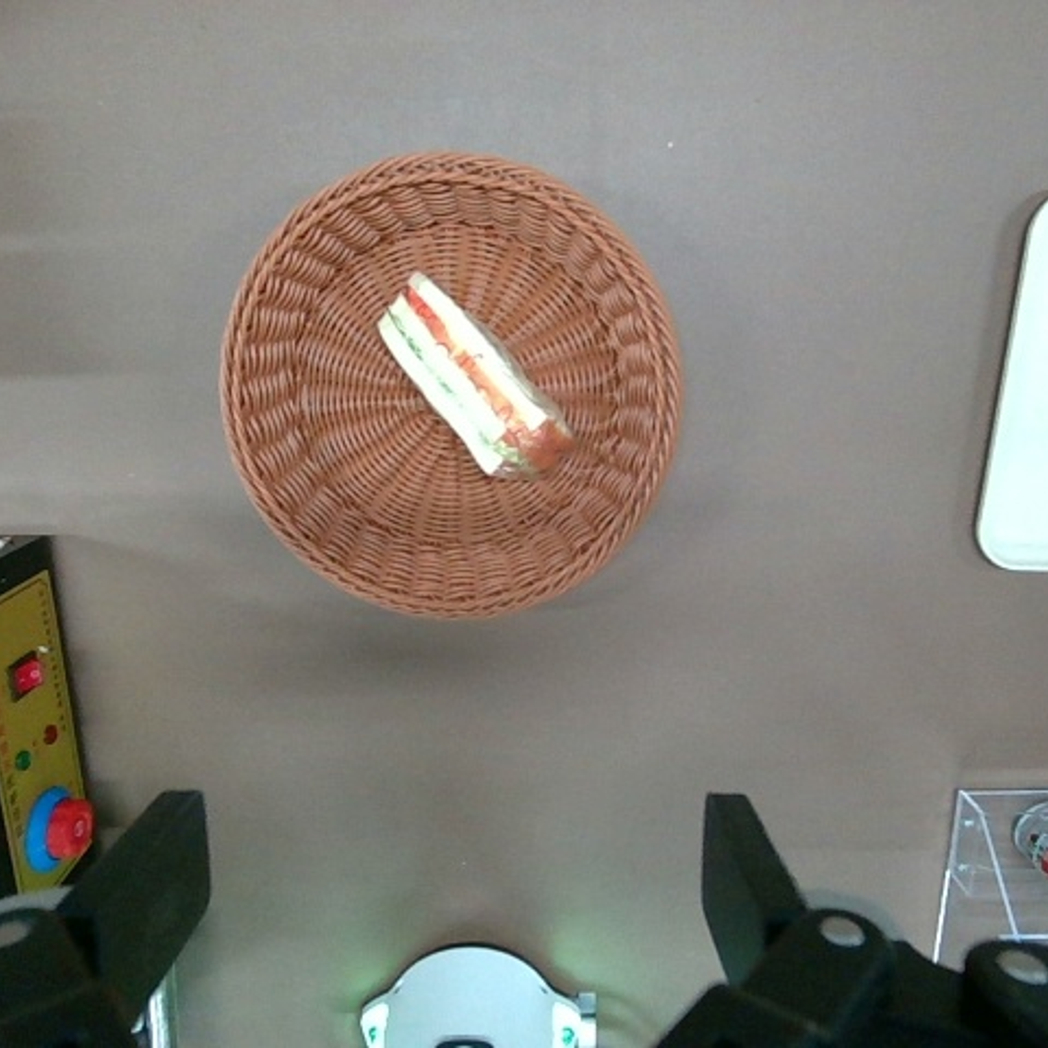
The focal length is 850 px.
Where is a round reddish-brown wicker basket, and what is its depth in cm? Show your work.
Position in the image: (326, 437)
Opposite edges: (451, 153), (451, 616)
Apparent size = 616 - 153 = 463 px
Physical size ~ 29.1 cm
Depth = focal length * physical size / apparent size = 850 * 29.1 / 463 = 53.4 cm
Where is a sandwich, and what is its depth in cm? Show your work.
Position in the image: (472, 376)
Opposite edges: (437, 412), (504, 352)
Apparent size = sqrt((504 - 437)**2 + (412 - 352)**2) = 90 px
Physical size ~ 5.2 cm
Depth = focal length * physical size / apparent size = 850 * 5.2 / 90 = 49.1 cm
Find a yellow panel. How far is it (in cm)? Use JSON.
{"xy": [5, 699], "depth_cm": 55.0}
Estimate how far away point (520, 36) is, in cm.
53.1
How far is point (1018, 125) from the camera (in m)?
0.547
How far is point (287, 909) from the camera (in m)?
0.703
